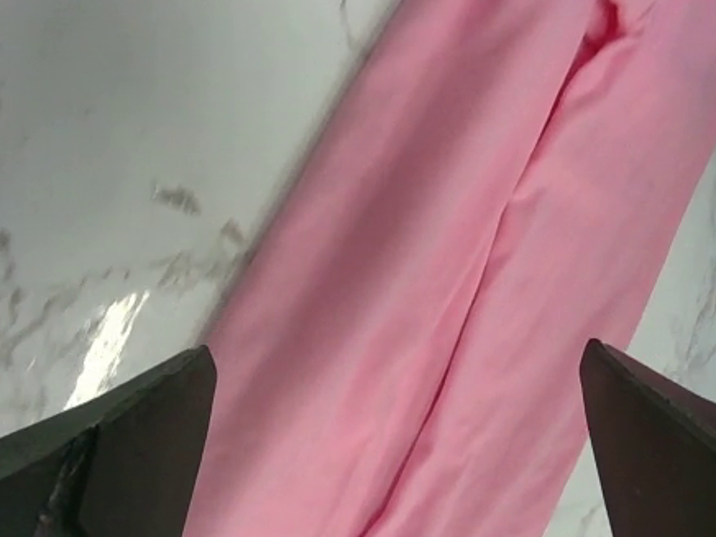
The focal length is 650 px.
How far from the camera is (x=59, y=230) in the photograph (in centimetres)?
18.3

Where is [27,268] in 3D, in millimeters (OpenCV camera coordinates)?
(-90, 0, 181)

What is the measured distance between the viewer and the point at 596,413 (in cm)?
13.4

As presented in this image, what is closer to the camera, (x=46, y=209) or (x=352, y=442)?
(x=46, y=209)

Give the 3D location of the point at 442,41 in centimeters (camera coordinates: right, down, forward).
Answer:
(3.2, -8.5, 24.1)

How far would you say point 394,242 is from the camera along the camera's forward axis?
0.787ft

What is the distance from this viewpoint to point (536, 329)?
0.307 metres

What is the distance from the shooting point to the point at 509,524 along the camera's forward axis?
0.330 metres

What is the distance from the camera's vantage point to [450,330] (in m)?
0.268

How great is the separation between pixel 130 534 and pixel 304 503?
5.98 inches

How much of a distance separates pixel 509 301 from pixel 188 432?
0.627 feet

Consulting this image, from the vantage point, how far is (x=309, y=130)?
218 millimetres

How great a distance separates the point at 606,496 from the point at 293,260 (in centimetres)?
13.1

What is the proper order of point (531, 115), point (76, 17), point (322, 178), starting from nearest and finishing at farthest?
point (76, 17) → point (322, 178) → point (531, 115)

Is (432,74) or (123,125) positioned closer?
(123,125)

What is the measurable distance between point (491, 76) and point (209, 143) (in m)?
0.113

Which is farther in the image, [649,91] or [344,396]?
[649,91]

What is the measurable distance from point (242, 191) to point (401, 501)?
154 mm

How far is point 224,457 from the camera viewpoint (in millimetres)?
224

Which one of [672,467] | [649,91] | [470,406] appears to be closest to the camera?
[672,467]

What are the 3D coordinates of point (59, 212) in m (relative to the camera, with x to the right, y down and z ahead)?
(-0.082, -0.015, 0.182)

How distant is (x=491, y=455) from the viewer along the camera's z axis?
309 millimetres

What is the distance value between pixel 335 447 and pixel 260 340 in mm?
57
